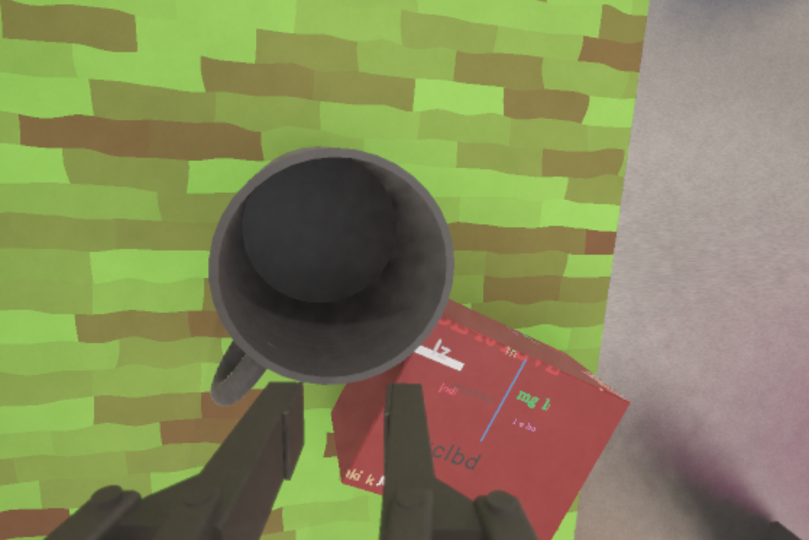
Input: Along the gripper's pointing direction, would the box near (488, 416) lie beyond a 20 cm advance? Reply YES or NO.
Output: NO
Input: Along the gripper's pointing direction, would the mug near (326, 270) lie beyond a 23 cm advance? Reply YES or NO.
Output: NO
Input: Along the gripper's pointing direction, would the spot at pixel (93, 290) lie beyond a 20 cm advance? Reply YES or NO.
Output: NO
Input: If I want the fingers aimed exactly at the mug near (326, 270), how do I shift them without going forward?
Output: Left 2.8 cm, up 1.0 cm
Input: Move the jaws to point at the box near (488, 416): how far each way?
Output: Right 5.4 cm, down 5.2 cm
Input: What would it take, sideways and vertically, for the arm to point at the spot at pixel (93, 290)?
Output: Left 13.8 cm, up 0.5 cm
